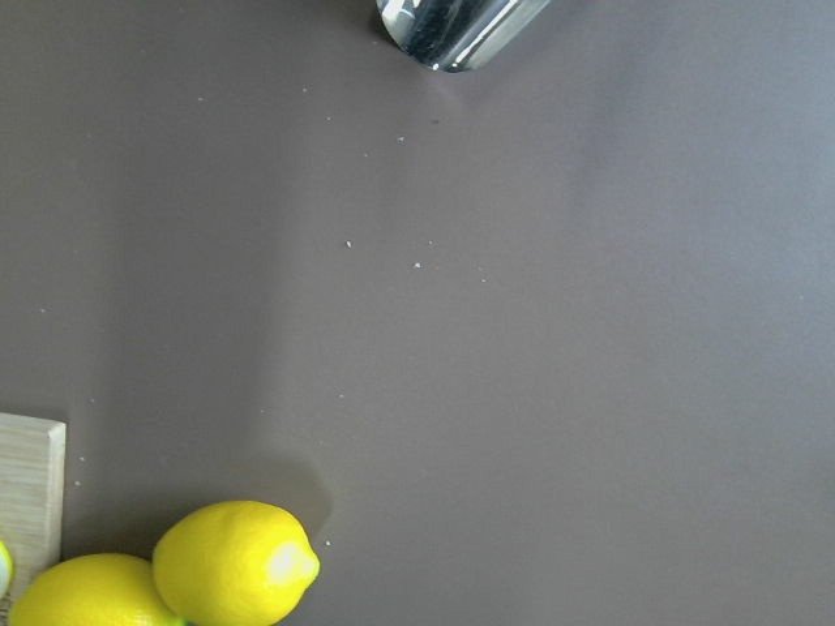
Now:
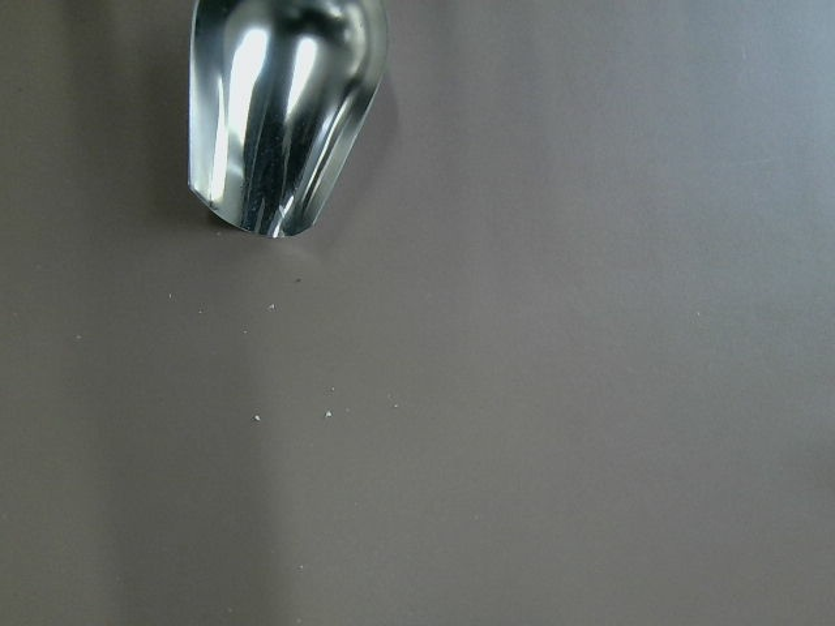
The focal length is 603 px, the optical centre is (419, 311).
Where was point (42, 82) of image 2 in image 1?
out of view
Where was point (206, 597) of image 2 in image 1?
[245, 392]
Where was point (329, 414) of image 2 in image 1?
[418, 265]
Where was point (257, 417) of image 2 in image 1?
[349, 244]
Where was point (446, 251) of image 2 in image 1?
[591, 146]
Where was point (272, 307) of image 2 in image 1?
[400, 139]
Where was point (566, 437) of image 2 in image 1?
[629, 367]
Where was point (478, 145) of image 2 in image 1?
[666, 47]
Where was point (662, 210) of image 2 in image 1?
[813, 184]
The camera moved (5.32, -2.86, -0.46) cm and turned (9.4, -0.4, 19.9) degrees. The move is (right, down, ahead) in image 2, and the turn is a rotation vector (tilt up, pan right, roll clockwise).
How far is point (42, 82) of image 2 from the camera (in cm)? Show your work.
In image 1: out of view, so can't triangulate
Estimated depth ≈ 32.8 cm
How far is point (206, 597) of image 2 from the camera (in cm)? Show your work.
In image 1: (245, 392)
Lens distortion: small
Without the rotation = (245, 392) rotated by (-9.4, 0.4, -19.9) degrees = (299, 551)
Shift in x = 299 − 206 = 93 px
Pixels from centre = 299 − 419 = -120 px
Depth = (focal length × move right − pixels from centre × move ahead) / shift = (603 × 5.32 − (-120) × (-0.46)) / 93 = (3207.96 − 55.2) / 93 = 3152.76 / 93 = 33.9 cm
